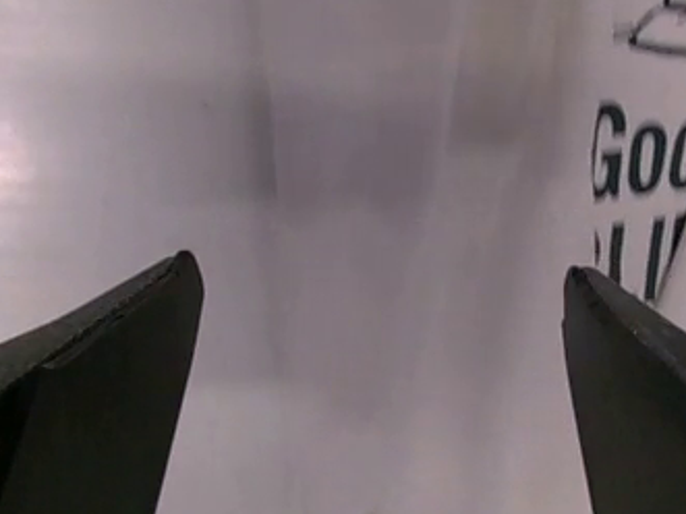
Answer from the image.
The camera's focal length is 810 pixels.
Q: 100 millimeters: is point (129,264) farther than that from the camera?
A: Yes.
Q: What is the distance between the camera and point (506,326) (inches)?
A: Approximately 9.9 inches.
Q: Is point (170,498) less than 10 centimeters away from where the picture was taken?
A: No.
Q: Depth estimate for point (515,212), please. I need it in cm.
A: Approximately 23.6 centimeters.
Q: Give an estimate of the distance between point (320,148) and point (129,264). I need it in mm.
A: Approximately 58 millimeters.
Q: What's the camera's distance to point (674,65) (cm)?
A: Approximately 22.7 centimeters.
